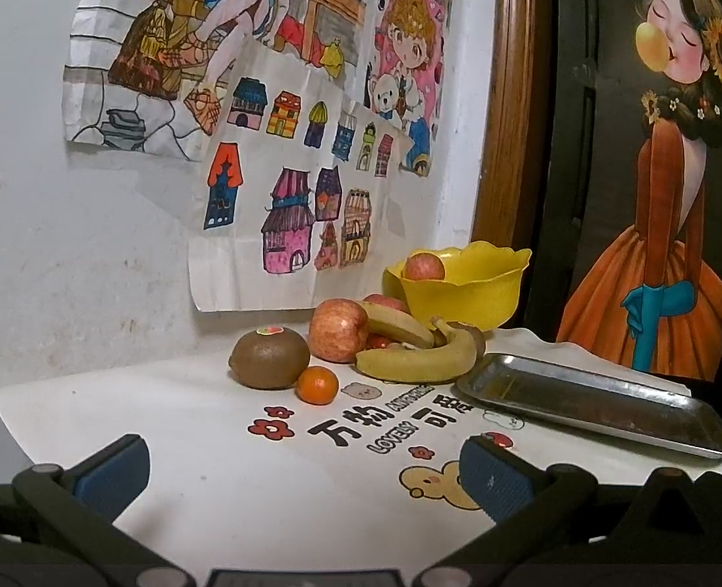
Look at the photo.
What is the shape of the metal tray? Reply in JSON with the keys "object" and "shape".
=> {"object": "metal tray", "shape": "rectangular with rounded corners"}
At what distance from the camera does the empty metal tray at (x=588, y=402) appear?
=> The depth is 19.3 inches.
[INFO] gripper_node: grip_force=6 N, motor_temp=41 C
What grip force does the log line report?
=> 6 N
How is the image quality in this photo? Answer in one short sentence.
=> The scene is lit well enough to see clearly, though fine details look a little soft and grainy.
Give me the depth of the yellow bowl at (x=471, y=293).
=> 25.6 inches from the camera.
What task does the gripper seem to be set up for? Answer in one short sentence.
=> It seems to be set up for picking up and sorting fruit on a table.
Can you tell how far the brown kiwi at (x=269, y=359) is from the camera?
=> Maybe 14.9 inches.
